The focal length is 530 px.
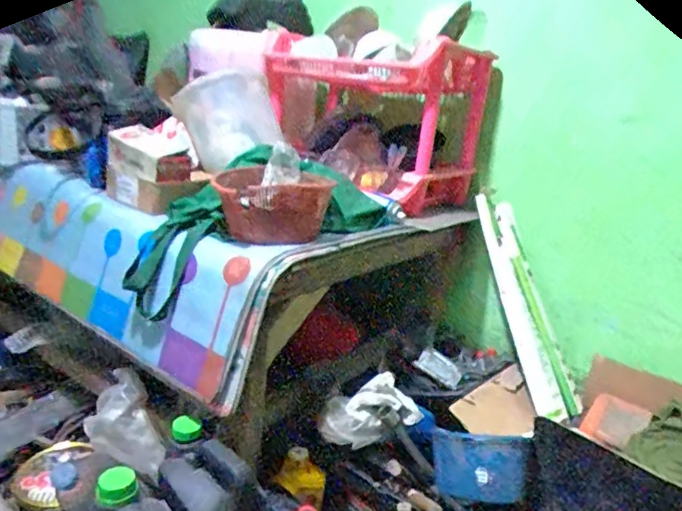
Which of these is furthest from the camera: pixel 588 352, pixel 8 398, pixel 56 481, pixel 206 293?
pixel 8 398

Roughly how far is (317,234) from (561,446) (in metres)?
0.524

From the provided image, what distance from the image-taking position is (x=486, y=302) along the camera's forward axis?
1309 millimetres

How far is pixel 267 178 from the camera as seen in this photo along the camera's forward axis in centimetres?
83.1

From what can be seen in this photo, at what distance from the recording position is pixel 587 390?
1.258 metres

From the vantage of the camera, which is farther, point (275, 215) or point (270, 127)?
point (270, 127)

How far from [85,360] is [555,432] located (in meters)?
1.040

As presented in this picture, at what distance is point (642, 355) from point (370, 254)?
61.3 centimetres

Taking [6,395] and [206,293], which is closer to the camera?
[206,293]

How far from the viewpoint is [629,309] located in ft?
3.536

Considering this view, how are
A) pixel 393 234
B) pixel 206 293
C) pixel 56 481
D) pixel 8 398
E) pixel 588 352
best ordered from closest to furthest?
1. pixel 56 481
2. pixel 206 293
3. pixel 393 234
4. pixel 588 352
5. pixel 8 398

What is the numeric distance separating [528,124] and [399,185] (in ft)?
1.199

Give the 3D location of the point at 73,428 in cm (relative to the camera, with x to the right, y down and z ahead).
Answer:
(-53.2, 34.3, 104.6)

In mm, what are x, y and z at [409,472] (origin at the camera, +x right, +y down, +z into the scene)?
(119, 377, 914)

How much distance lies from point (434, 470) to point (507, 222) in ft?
1.829

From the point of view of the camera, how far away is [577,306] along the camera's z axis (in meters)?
1.122

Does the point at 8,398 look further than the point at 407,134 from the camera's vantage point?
Yes

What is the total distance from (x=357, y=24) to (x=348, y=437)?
2.801 feet

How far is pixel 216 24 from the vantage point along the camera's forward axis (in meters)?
1.105

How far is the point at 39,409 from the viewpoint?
3.698ft

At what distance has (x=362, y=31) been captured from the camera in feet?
3.864

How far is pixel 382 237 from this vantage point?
0.972 meters

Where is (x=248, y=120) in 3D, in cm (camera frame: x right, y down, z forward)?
(-19.9, -29.0, 113.1)
